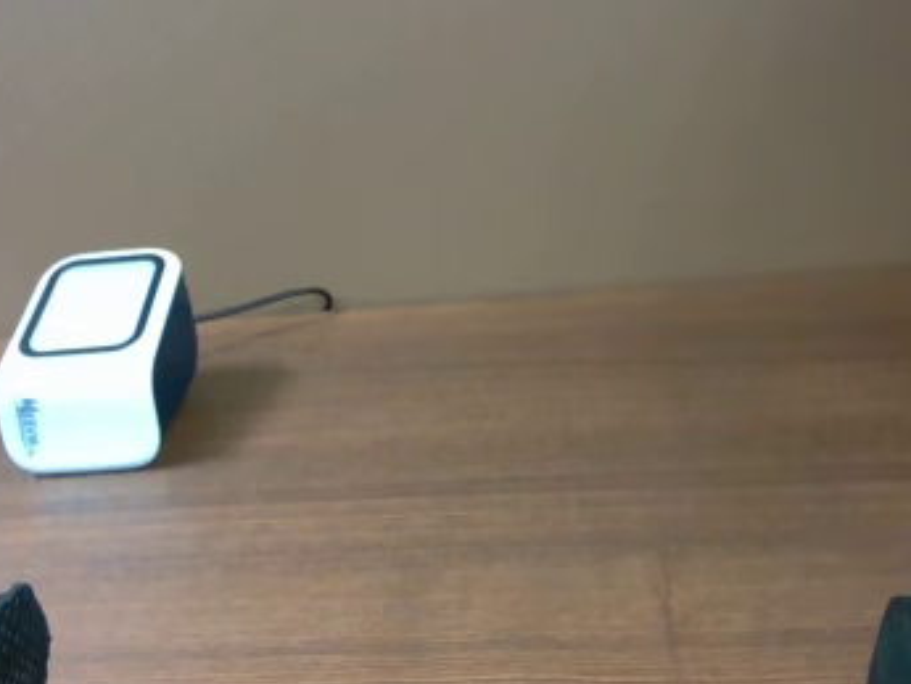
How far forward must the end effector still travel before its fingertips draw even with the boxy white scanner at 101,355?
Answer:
13.5 in
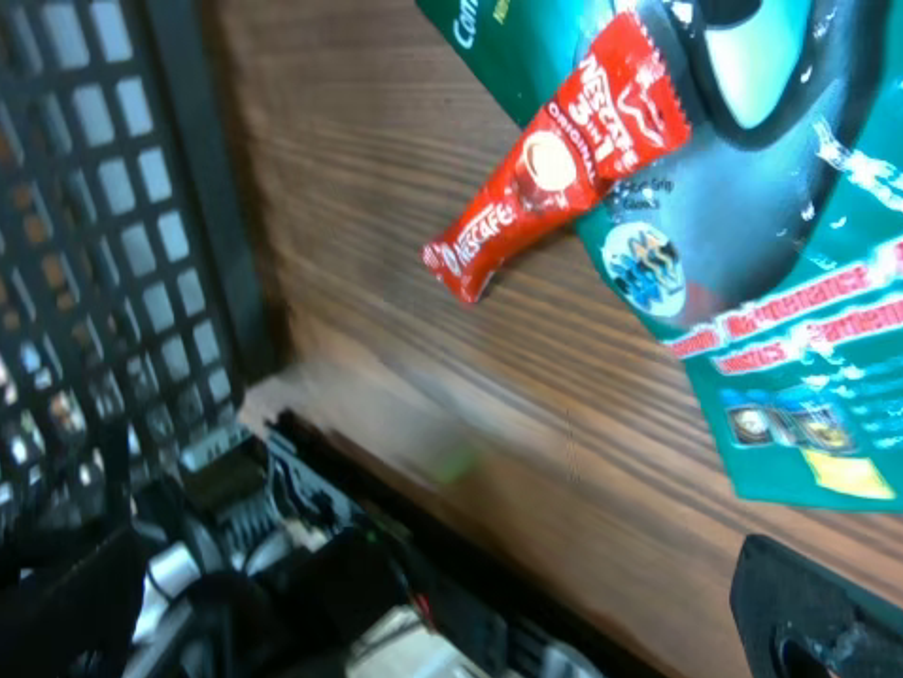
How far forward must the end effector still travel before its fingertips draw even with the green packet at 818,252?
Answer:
2.2 in
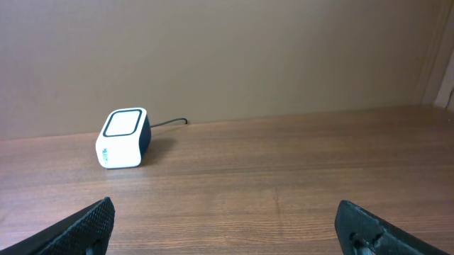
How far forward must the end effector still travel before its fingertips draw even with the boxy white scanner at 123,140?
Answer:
13.0 in
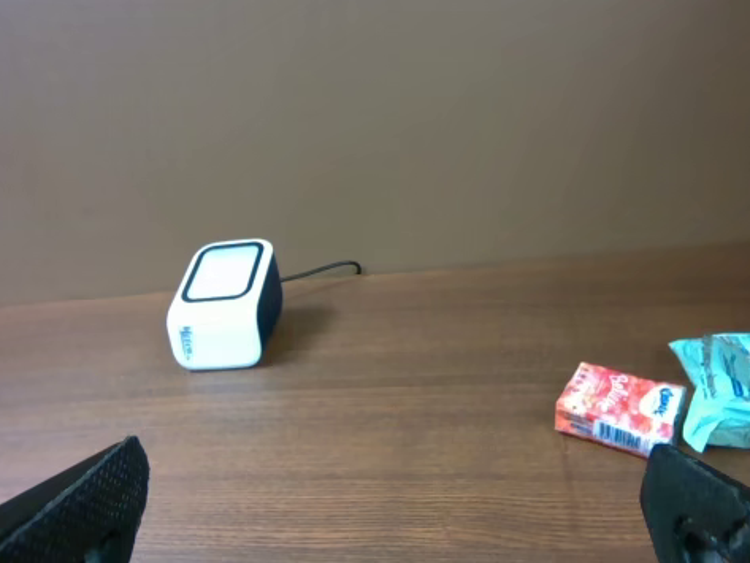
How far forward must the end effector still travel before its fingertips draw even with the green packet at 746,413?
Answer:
6.8 in
